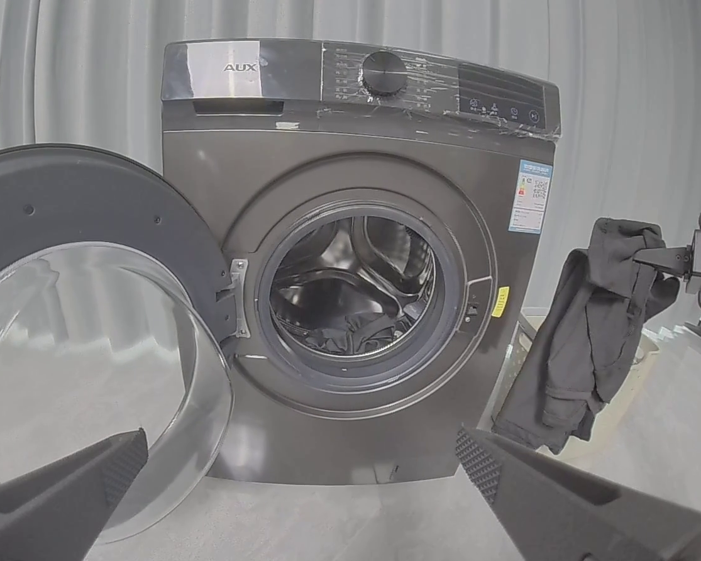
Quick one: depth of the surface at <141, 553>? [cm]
Along the camera's viewing axis, the surface at <141, 553> is 43.2 cm out.
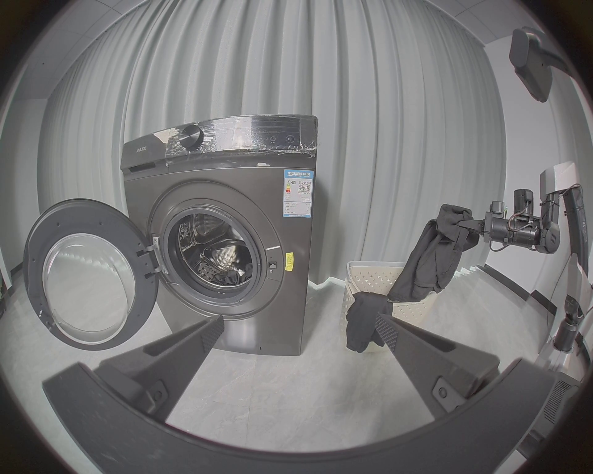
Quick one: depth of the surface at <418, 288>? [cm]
Along the camera's viewing axis, the surface at <418, 288> is 42.9 cm out.
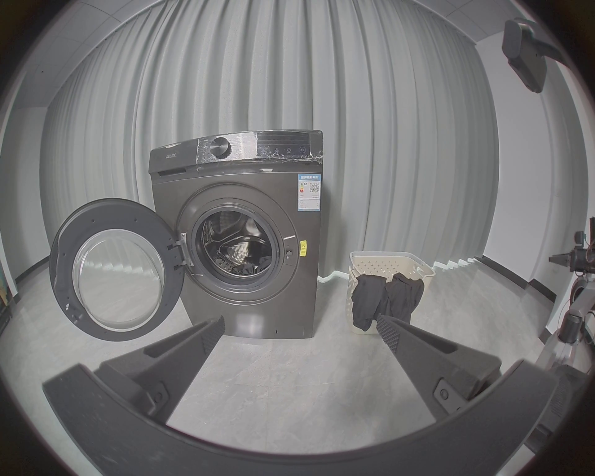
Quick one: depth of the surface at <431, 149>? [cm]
Along the camera's viewing axis, the surface at <431, 149> is 90.2 cm out.
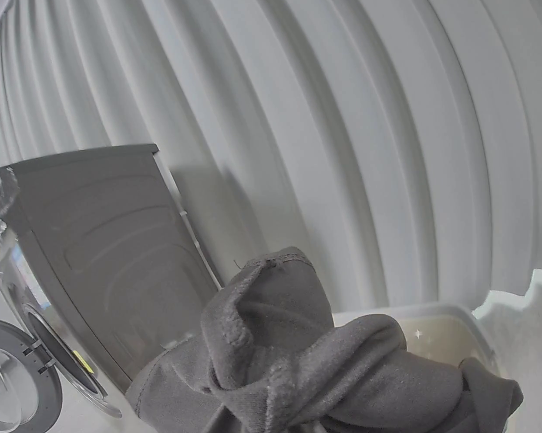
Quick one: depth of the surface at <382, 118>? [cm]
Along the camera's viewing axis, the surface at <382, 118> is 53.6 cm out.
